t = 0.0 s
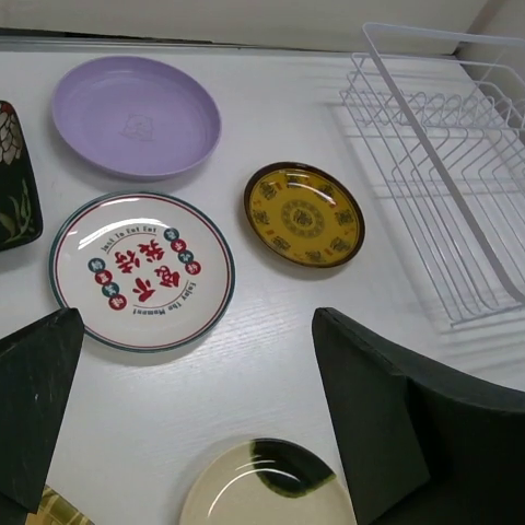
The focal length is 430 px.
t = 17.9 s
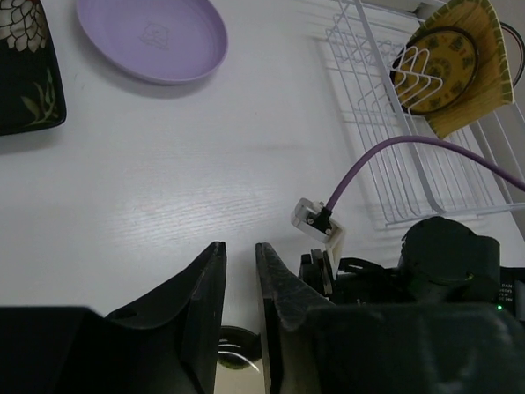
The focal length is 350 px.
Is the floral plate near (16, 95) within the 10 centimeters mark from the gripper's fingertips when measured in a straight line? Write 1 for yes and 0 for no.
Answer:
0
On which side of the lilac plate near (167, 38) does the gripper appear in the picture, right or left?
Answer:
right
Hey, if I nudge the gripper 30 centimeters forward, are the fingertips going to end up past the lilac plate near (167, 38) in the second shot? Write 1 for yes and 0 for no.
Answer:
0
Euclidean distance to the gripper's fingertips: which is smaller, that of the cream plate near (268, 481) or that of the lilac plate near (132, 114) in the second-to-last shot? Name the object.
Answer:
cream plate
